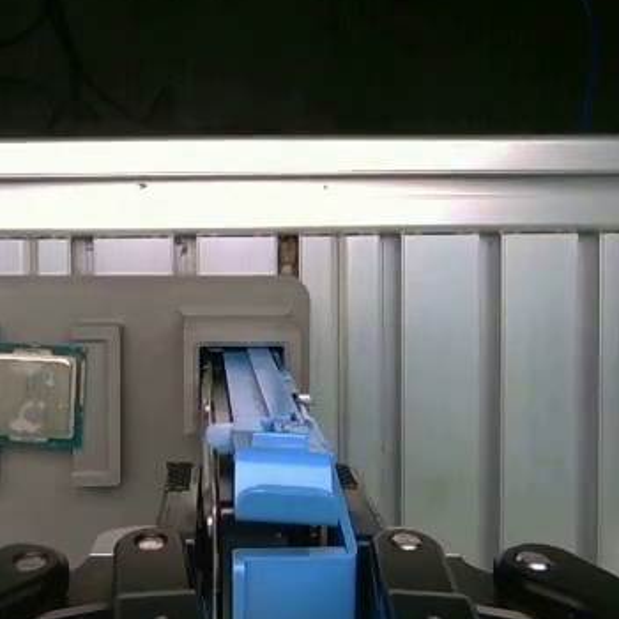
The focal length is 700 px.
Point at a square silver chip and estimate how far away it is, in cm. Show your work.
Position in the image: (30, 382)
Edges: (27, 443), (34, 349)
Span in the image = sqrt((34 - 27)^2 + (443 - 349)^2) = 94 px
Actual span ≈ 3.4 cm
Depth = focal length * actual span / span in the image = 700 * 3.4 / 94 = 25.3 cm
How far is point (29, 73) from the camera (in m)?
1.10
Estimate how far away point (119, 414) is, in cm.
25.5
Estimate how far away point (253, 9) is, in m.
1.10
